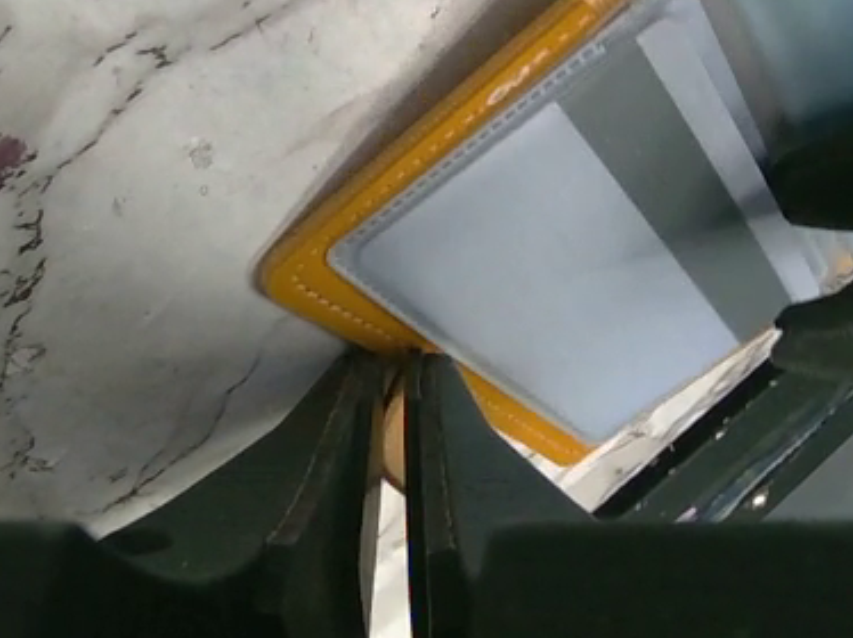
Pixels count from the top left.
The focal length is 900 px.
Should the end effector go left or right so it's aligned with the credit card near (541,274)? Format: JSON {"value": "right"}
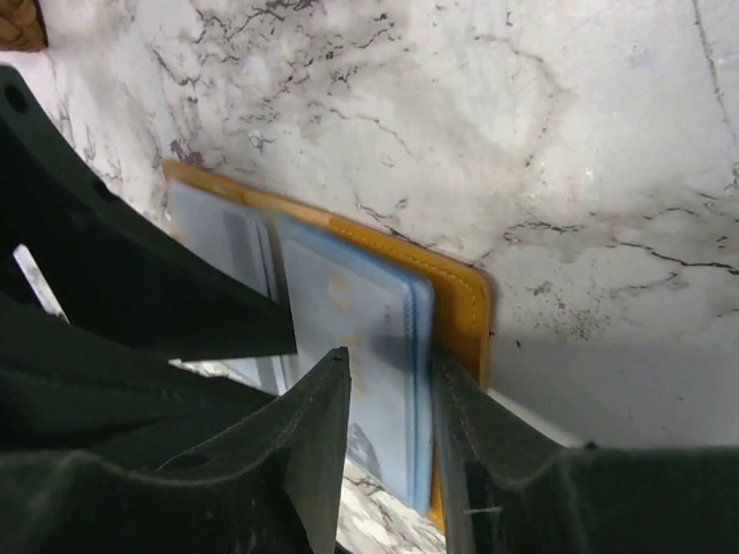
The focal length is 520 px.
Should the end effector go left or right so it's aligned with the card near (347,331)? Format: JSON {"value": "left"}
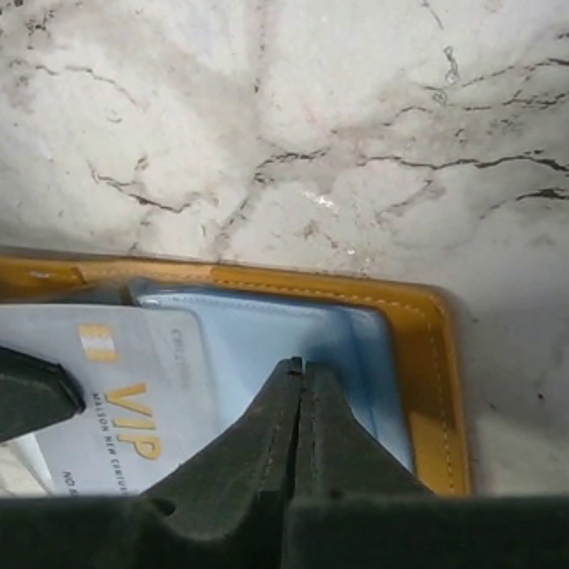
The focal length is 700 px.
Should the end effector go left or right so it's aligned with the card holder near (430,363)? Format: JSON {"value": "right"}
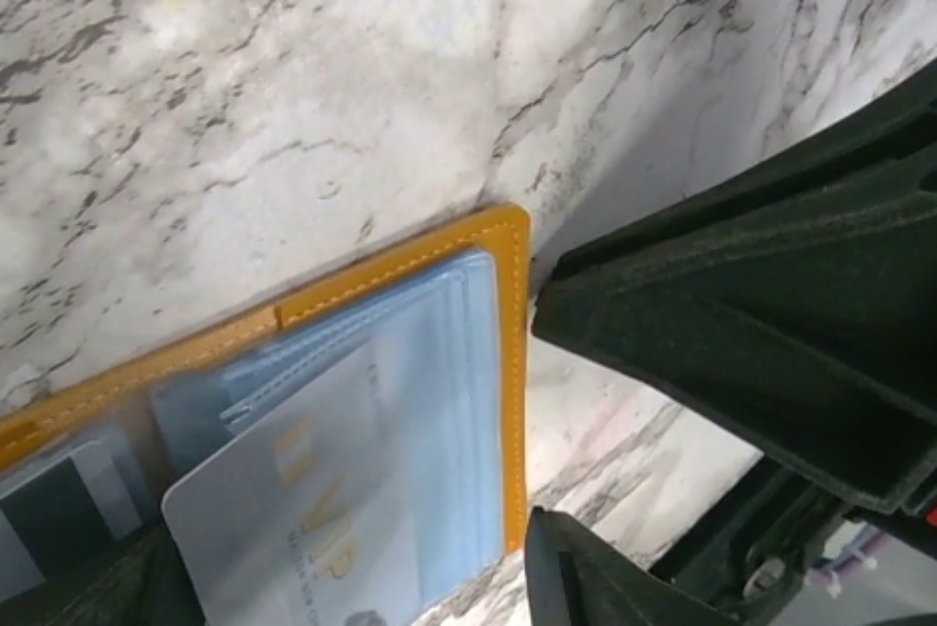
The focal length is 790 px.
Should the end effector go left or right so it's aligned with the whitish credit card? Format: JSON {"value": "left"}
